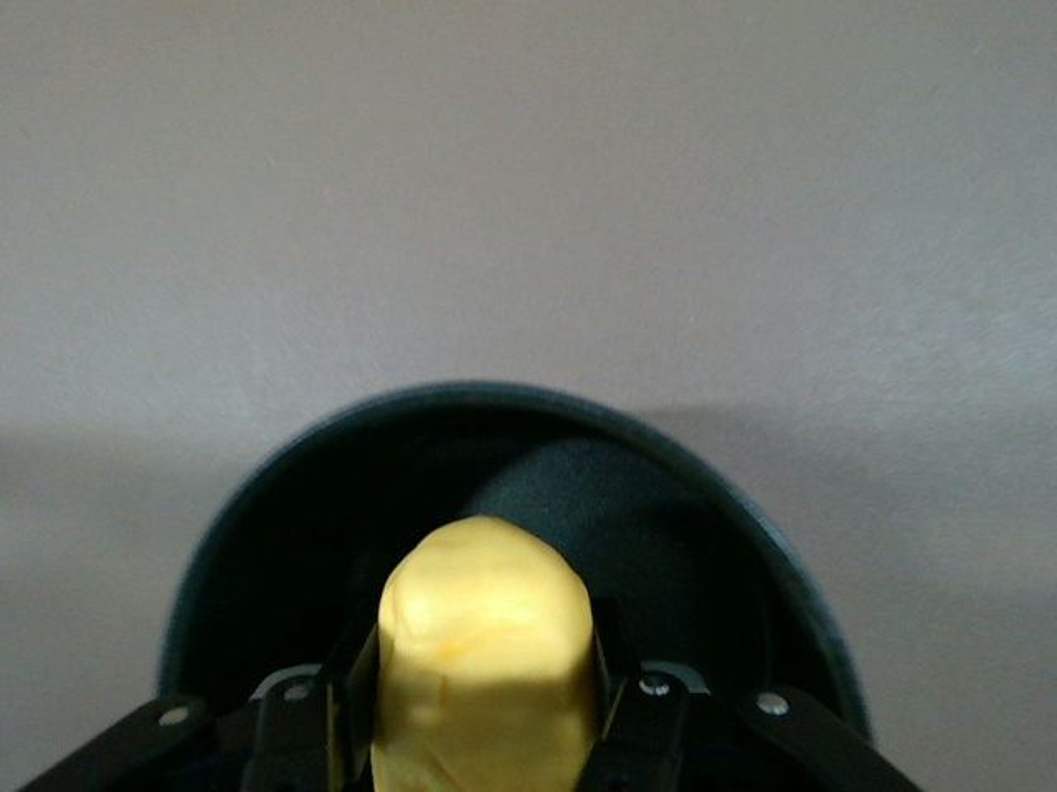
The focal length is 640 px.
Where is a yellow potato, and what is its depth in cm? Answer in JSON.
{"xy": [486, 677], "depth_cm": 12.6}
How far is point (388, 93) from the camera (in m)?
0.249
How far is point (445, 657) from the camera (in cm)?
12.8
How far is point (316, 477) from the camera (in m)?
0.179
